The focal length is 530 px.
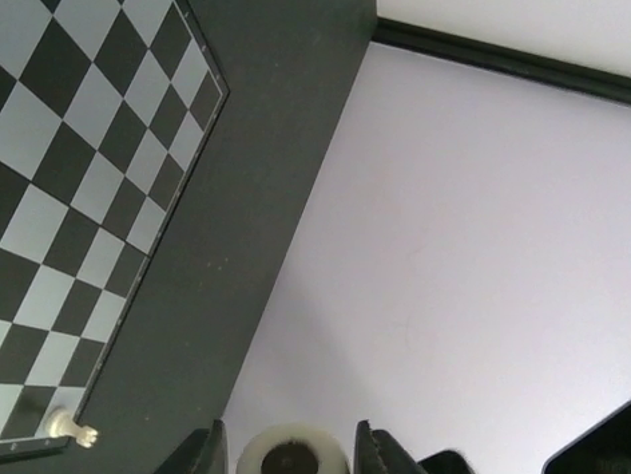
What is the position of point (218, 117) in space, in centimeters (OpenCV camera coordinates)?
(-7.8, -9.5, 42.4)

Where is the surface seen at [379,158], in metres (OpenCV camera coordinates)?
(0.097, -0.120, 0.829)

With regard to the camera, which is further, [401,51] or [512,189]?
[401,51]

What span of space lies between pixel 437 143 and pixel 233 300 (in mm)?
416

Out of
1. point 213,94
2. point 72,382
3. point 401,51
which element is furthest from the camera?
point 401,51

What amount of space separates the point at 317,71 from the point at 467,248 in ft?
1.112

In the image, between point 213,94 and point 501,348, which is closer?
point 213,94

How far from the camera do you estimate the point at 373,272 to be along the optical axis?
2.579 feet

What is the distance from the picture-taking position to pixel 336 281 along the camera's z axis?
790 millimetres

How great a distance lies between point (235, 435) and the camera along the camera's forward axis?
2.470 ft

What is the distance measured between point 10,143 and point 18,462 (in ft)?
0.694

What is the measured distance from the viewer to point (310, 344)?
0.772 meters

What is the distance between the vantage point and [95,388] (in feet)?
1.216

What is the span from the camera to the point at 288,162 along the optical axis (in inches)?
24.74

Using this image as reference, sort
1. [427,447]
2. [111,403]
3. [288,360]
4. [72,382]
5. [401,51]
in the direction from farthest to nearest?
[401,51], [288,360], [427,447], [111,403], [72,382]

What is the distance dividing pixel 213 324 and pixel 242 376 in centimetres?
23.8

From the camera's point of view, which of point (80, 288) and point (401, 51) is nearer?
point (80, 288)

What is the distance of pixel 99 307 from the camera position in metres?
0.314

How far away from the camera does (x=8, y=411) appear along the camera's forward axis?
0.859 feet

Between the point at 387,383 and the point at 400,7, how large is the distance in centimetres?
56.3

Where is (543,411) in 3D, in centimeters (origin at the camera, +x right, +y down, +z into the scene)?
(30.9, 23.7, 70.9)

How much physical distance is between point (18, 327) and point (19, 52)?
130 mm

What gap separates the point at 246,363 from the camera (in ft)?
2.549
